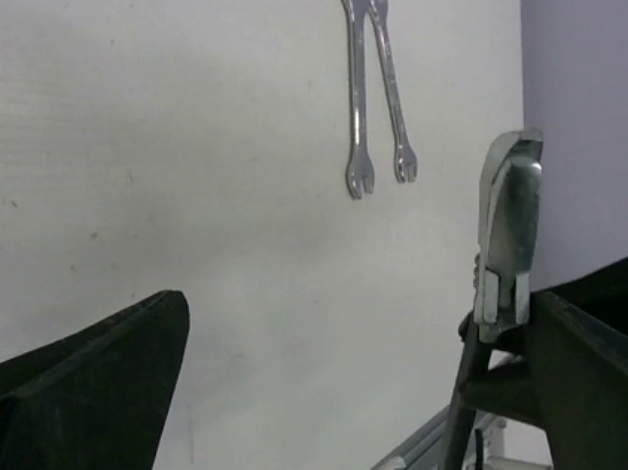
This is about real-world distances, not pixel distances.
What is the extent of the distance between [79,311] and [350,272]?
196mm

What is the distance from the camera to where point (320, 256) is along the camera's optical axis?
0.366 metres

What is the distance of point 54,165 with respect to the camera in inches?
8.96

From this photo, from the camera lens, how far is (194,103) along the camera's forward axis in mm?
282

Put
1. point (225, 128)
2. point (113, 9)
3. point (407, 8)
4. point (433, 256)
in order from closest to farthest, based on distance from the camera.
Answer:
1. point (113, 9)
2. point (225, 128)
3. point (407, 8)
4. point (433, 256)

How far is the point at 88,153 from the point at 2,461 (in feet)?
0.577

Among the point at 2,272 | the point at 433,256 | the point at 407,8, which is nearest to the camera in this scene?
the point at 2,272

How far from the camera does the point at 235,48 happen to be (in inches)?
12.00

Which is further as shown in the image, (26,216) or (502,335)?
(26,216)

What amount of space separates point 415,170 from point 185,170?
0.770ft

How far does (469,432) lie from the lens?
189 millimetres

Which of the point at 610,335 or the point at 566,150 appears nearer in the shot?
the point at 610,335

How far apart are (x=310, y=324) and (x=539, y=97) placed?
550 millimetres

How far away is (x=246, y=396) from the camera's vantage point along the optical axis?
310 mm

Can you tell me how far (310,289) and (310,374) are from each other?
0.052 meters

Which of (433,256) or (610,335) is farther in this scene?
(433,256)

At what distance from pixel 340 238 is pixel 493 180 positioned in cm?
25.4

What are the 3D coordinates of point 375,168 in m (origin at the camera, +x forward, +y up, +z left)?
(0.419, 0.048, -0.045)

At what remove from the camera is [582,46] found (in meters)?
0.714

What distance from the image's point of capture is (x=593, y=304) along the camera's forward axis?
167 mm

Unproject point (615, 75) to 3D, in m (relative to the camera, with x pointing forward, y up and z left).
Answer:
(0.694, 0.202, -0.379)

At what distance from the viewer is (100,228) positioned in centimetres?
24.3

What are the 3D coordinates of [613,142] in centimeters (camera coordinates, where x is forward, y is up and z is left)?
(69.9, 11.8, -38.0)
